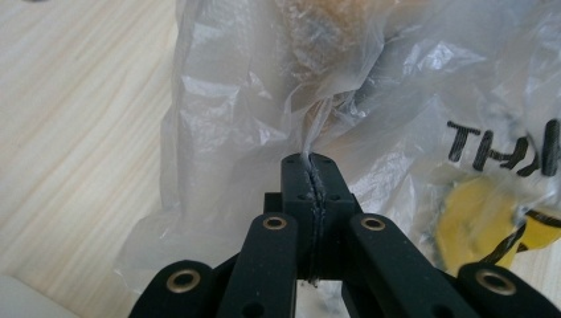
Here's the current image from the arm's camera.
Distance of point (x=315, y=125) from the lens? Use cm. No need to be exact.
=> 15 cm
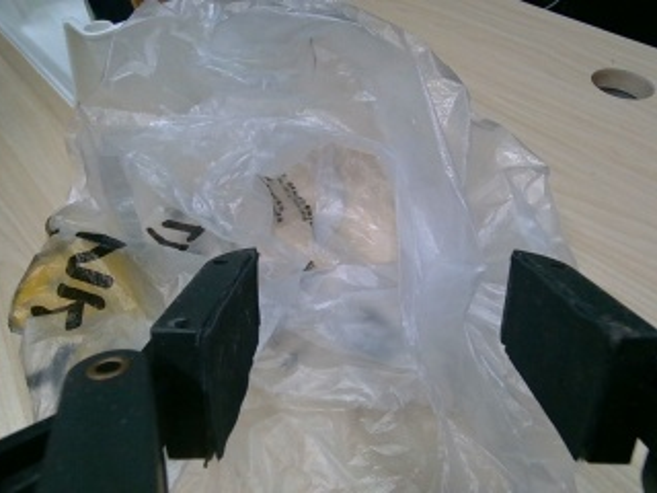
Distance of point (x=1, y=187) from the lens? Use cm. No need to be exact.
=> 30 cm
